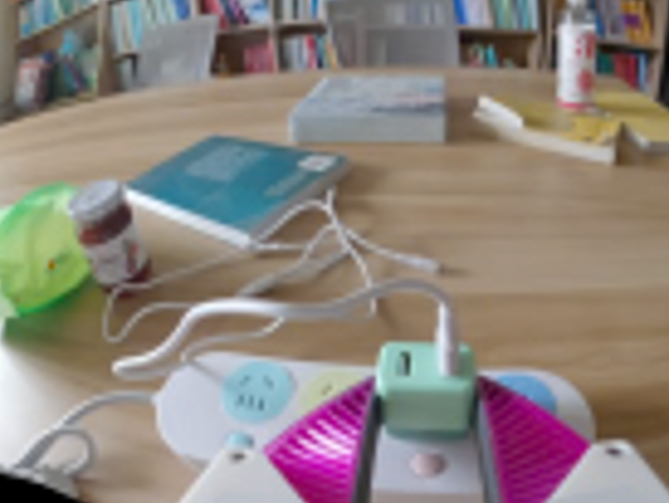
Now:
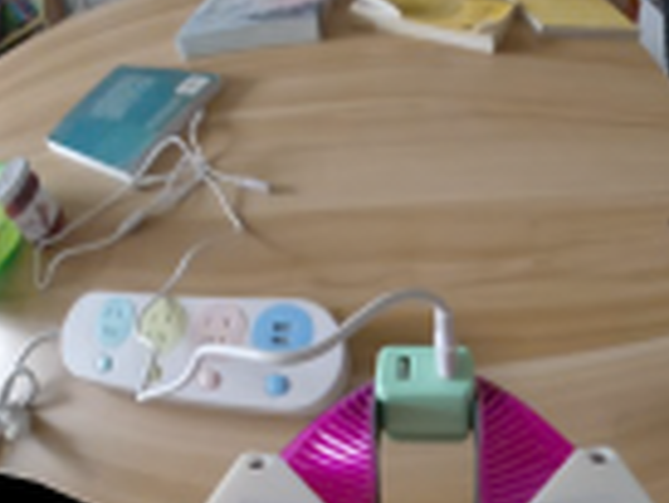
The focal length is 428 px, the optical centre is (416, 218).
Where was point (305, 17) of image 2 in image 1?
[433, 115]
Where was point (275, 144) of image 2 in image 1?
[428, 229]
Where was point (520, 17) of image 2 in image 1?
[624, 134]
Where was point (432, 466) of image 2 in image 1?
out of view
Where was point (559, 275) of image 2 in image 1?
out of view
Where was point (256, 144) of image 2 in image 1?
[405, 227]
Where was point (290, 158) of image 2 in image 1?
[449, 243]
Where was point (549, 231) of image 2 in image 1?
out of view
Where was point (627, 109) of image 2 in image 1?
out of view
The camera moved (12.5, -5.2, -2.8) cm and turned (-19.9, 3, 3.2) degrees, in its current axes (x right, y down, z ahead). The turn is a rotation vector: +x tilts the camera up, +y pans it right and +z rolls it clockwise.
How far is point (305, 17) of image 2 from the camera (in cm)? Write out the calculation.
In image 1: (433, 115)
Lens distortion: too large to triangulate
Depth by eye ~ 49.4 cm
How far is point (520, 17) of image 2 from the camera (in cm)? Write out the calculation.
In image 1: (624, 134)
Lens distortion: too large to triangulate
Depth by eye ~ 56.9 cm
